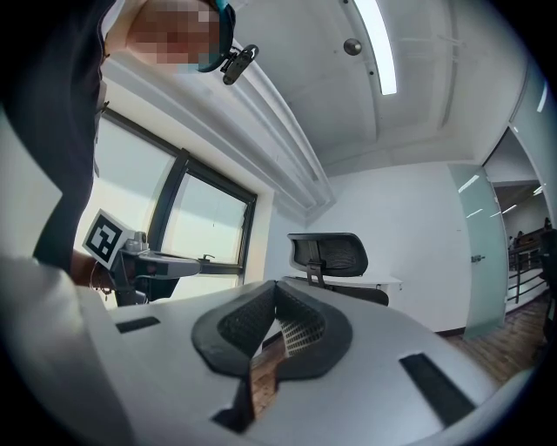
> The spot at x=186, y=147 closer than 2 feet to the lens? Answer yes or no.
no
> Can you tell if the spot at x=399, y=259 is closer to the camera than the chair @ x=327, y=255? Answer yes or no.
no
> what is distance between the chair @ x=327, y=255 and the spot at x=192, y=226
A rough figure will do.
roughly 3 feet
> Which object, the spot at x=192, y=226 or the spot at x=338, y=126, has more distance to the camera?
the spot at x=338, y=126
